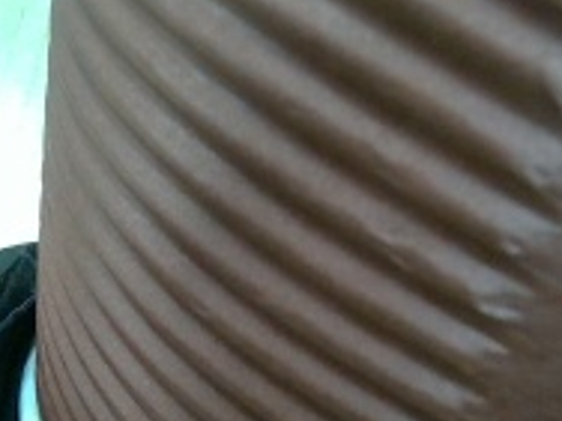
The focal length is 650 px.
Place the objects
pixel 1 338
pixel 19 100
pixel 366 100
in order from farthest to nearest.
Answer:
pixel 19 100
pixel 1 338
pixel 366 100

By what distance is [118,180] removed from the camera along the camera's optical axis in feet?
0.16

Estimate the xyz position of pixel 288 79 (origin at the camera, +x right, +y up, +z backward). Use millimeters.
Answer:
(0, 8, -40)

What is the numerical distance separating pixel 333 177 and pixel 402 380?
1.4 centimetres

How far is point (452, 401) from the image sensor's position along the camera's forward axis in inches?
1.68

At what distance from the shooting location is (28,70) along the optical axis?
13.8 centimetres

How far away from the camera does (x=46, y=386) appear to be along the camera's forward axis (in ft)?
0.22

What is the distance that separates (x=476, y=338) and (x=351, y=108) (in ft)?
0.05

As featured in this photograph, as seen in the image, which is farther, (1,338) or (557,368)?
(1,338)

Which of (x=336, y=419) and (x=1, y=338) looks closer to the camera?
(x=336, y=419)

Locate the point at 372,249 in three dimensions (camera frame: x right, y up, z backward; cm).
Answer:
(0.6, -0.2, -4.1)

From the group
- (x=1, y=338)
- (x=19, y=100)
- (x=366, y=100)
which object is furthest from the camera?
(x=19, y=100)

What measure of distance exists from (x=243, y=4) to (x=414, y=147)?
1.3 centimetres

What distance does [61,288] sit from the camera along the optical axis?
0.194ft

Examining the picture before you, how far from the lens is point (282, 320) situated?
0.04 metres

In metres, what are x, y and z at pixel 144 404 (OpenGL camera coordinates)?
(-0.012, -0.016, -0.053)

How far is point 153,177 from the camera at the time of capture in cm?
4.6

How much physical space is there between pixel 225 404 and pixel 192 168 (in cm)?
1.8

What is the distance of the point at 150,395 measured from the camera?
0.05 m

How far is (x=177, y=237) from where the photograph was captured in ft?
0.15

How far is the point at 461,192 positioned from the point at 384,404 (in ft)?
0.05
